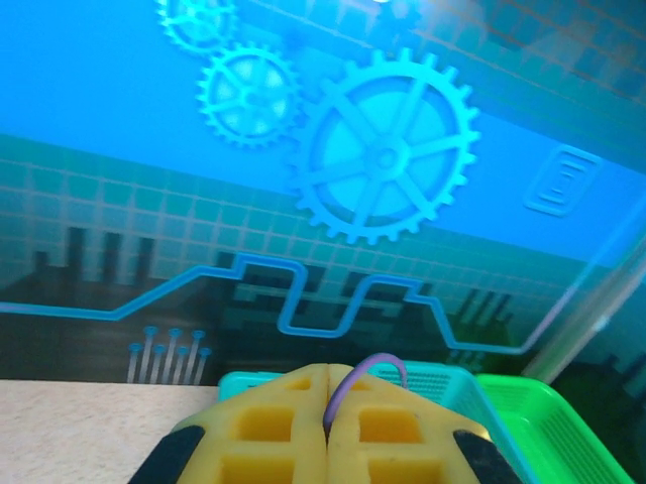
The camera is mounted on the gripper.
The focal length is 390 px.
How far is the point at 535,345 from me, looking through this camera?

About 90.1cm.

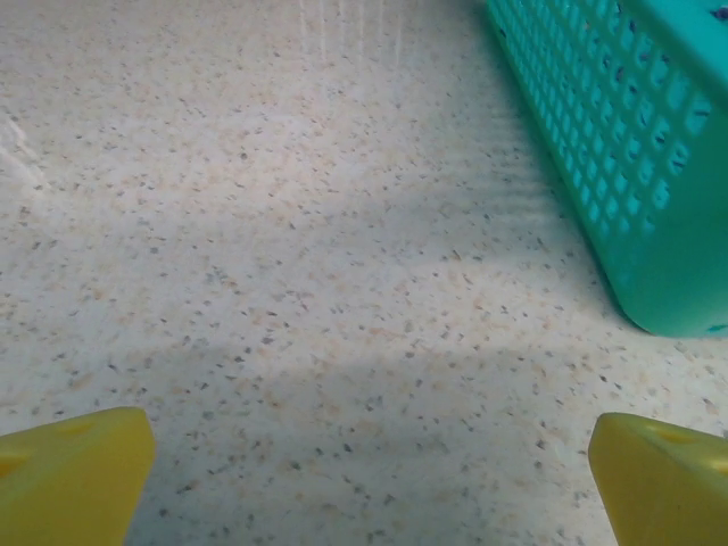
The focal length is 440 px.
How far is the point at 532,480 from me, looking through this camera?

About 13.7cm.

